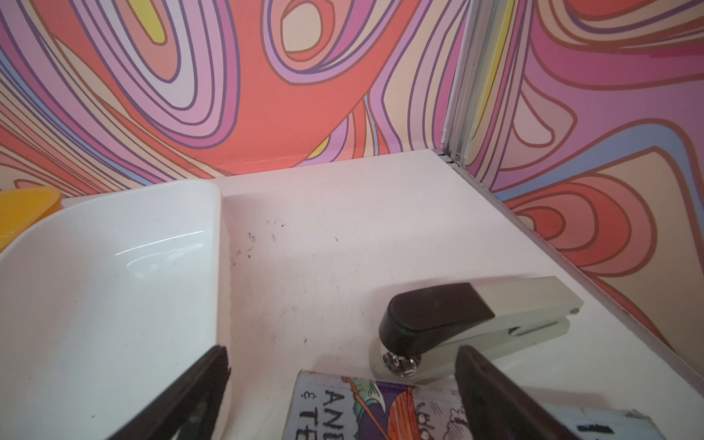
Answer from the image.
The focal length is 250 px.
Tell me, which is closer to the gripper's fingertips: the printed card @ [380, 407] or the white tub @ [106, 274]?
The printed card
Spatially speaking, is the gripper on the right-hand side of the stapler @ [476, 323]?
No
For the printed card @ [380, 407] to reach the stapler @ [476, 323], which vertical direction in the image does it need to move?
Up
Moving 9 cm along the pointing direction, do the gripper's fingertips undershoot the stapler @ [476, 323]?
No
